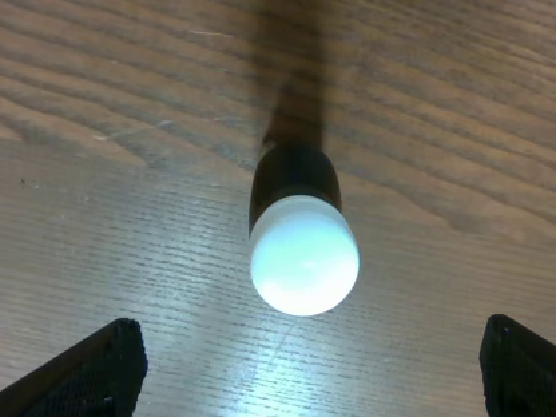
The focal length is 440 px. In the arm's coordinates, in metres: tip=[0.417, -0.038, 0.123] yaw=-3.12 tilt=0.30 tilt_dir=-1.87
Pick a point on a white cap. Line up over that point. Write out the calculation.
White cap: pixel (304, 242)
Going straight down, the gripper lands at: (290, 300)
Error right in the image ≈ 0.003 m
Error up in the image ≈ 0.015 m
Image right, in the arm's axes = (cos(yaw), sin(yaw)) = (cos(-3.12), sin(-3.12)) = (-1.000, -0.022)
Image up, in the arm's axes = (-sin(yaw), cos(yaw)) = (0.022, -1.000)
Move = error right × image right + error up × image up = 0.003 × (-1.000, -0.022) + 0.015 × (0.022, -1.000) = (-0.003, -0.015) m
Goal = tip + move = (0.417, -0.038) + (-0.003, -0.015) = (0.414, -0.053) m
Distance to move = √((-0.003)² + (-0.015)²) = 0.015 m
Lined up before the move (within 0.02 m)? 0.015 < 0.02, so yes
